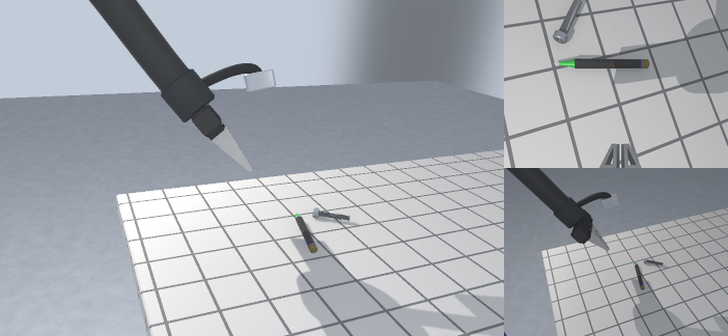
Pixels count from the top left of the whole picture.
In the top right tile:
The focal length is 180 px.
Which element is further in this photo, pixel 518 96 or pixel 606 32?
pixel 606 32

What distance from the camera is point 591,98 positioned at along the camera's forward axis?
20.2 centimetres

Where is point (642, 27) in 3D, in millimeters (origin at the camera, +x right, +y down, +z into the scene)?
(35, -74, 236)

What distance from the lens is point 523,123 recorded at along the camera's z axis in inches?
7.16

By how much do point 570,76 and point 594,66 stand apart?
0.029m

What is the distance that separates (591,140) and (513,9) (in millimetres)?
171

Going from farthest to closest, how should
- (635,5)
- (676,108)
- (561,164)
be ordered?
(635,5)
(676,108)
(561,164)

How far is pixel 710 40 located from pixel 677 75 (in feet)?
0.259

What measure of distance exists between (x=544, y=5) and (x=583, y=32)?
0.055 m

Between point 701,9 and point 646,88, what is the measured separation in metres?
0.151

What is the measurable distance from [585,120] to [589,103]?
0.058 feet

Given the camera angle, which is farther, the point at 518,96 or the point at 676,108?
the point at 676,108

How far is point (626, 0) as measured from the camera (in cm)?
24.0

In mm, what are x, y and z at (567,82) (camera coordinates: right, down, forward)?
(-53, -2, 200)

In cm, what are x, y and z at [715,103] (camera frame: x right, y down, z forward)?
(12.8, 2.6, 23.3)

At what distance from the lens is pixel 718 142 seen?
22.2 centimetres

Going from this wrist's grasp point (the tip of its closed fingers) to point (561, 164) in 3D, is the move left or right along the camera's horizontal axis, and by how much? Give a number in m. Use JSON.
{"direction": "left", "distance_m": 0.057}

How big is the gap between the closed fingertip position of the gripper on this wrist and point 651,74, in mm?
137

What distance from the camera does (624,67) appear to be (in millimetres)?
211

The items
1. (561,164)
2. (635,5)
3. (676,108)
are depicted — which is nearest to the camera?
(561,164)

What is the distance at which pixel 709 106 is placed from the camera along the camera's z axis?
0.758 ft

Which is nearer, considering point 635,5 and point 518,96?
point 518,96

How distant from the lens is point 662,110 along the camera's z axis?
0.709 feet

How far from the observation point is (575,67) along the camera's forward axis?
0.198m

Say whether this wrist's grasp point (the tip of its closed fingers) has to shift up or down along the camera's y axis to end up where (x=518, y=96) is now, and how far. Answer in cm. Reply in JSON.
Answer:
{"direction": "up", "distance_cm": 2.2}

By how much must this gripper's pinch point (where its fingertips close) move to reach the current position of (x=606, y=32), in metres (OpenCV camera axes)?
(-0.014, -0.099, 0.121)

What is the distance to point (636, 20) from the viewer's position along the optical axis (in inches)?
9.30
